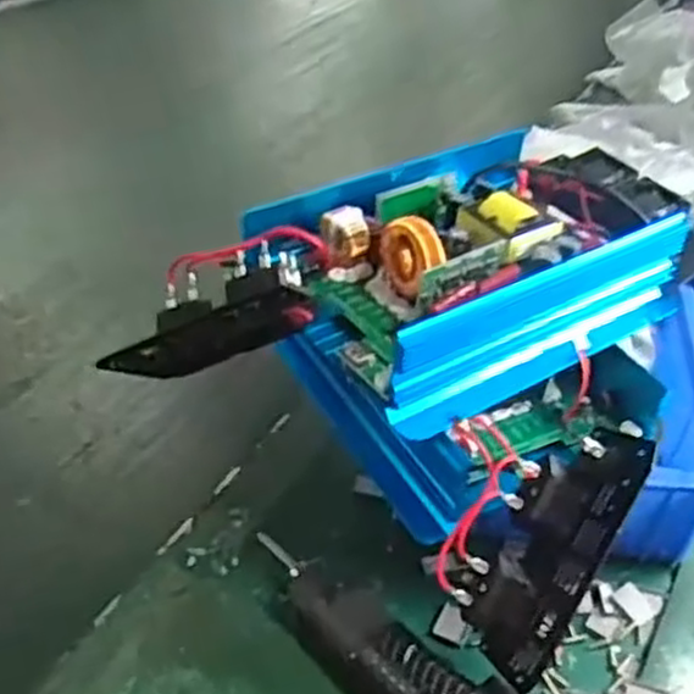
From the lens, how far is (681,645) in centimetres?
47.8

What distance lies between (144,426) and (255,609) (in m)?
0.195

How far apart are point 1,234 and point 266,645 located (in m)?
1.175

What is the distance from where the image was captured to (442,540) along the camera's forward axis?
43.6cm

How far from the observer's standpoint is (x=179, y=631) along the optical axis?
473mm

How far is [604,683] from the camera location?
460mm

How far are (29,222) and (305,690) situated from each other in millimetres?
1223

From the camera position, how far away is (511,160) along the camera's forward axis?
0.588 meters

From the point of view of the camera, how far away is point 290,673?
1.483ft

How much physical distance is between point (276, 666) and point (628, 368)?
0.261 metres

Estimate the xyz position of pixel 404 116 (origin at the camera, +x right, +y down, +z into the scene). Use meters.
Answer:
(0.184, -0.721, 2.813)

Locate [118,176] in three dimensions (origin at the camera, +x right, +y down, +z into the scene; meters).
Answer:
(-0.424, -0.313, 1.662)

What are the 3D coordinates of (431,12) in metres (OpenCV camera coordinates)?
(0.249, -0.970, 2.631)

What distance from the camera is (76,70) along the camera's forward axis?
4.821 ft

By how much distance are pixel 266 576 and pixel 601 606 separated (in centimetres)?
20.2

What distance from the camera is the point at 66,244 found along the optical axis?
154.1cm

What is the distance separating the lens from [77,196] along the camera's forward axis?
1.557 m
